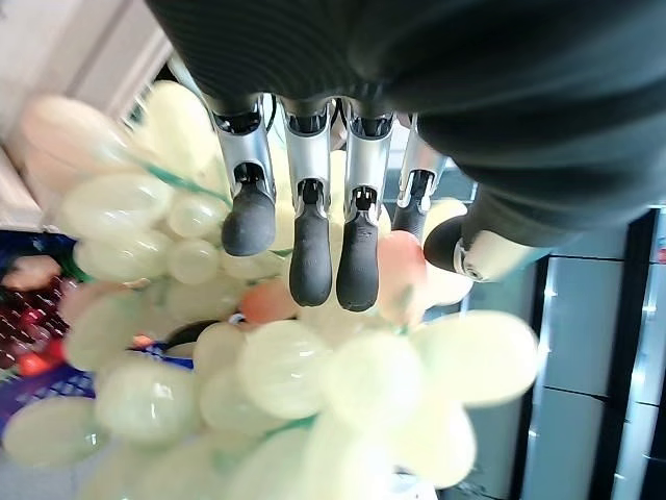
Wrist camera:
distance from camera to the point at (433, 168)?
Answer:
It's 128mm away.
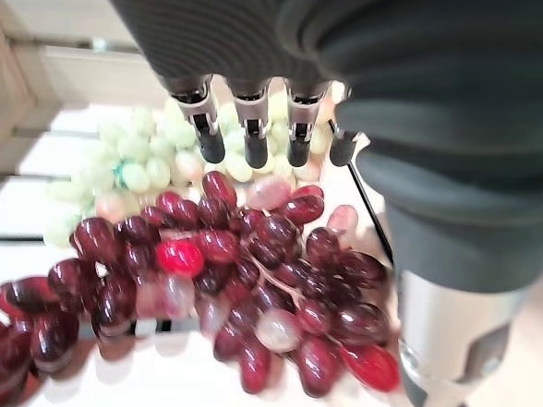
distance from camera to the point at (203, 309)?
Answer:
It's 197mm away.
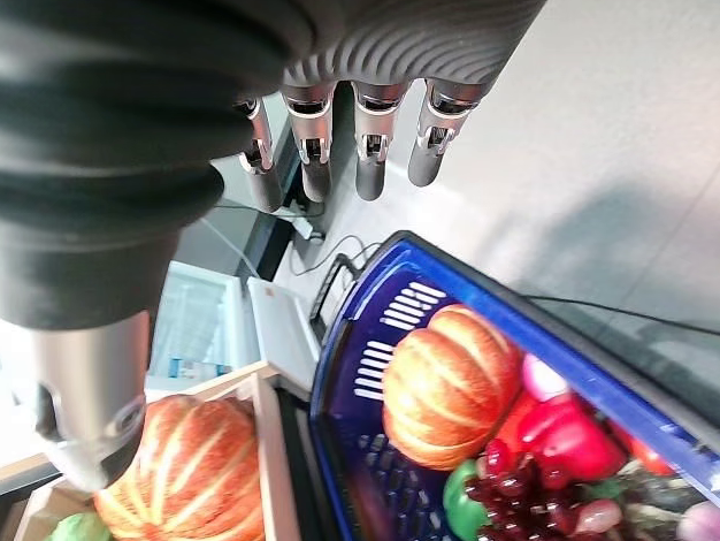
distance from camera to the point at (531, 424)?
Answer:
It's 454mm away.
